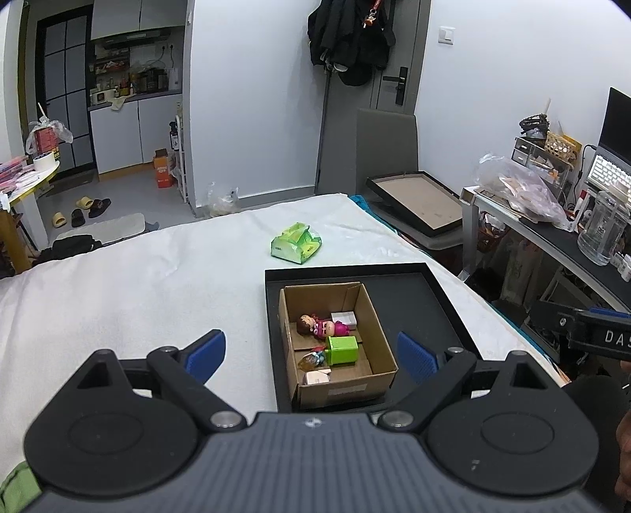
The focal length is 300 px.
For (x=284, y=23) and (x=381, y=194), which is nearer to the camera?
(x=381, y=194)

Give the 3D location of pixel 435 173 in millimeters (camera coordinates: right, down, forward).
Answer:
(602, -439, 1293)

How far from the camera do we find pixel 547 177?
0.67 meters

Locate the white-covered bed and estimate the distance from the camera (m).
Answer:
[138,284], 0.639 m

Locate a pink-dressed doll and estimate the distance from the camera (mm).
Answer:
(322, 326), 548 mm

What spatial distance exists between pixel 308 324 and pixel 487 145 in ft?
3.48

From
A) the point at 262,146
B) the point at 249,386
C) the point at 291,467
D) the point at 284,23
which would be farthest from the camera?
the point at 262,146

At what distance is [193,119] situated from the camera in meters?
1.48

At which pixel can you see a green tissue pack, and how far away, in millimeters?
(297,243), 775 millimeters

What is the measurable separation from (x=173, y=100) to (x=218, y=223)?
220.9cm

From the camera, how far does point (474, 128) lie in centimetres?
102.3

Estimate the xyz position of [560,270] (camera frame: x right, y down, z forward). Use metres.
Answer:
(0.833, 0.023, 0.719)

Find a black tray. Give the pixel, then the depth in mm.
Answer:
(418, 292), 701 mm

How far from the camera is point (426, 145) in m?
1.28

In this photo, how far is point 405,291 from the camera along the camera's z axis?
2.298ft

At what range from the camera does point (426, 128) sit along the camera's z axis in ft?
4.10

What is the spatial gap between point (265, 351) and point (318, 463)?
1.658 ft

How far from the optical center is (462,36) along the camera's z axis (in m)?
0.87

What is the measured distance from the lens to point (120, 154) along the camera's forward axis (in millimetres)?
2277

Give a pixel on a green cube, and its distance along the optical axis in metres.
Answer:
(342,350), 0.496 metres

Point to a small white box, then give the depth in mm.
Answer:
(343, 318), 579 mm

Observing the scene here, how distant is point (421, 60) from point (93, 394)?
5.193ft

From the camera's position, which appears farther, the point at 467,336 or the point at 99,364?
the point at 467,336
